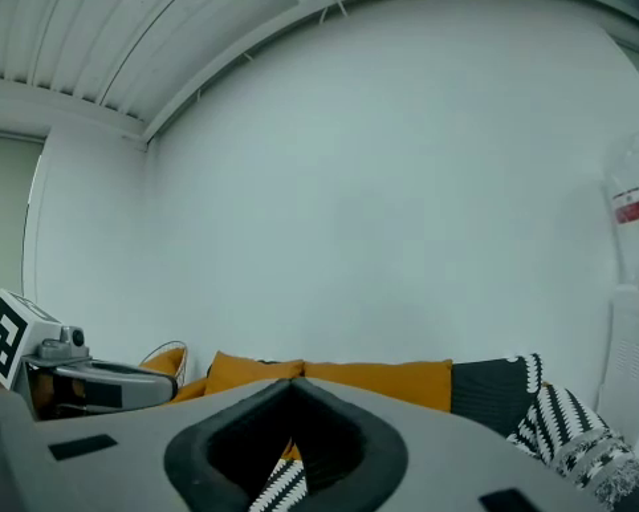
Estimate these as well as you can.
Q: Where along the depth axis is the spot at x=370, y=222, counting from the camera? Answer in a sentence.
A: The spot at x=370, y=222 lies at roughly 78.8 cm from the camera.
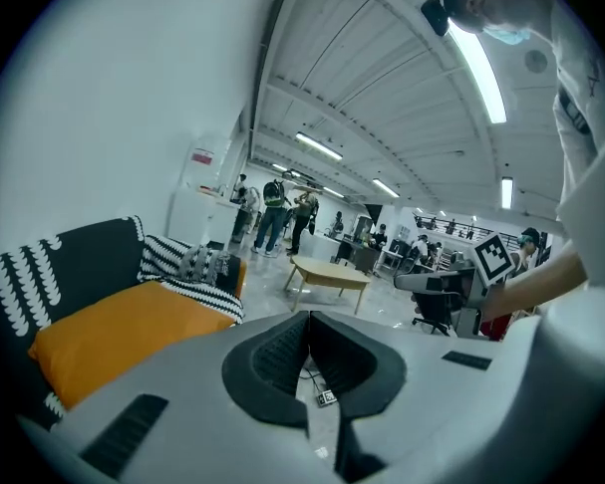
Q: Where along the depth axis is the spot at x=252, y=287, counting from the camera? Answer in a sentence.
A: The spot at x=252, y=287 lies at roughly 156.3 cm from the camera.
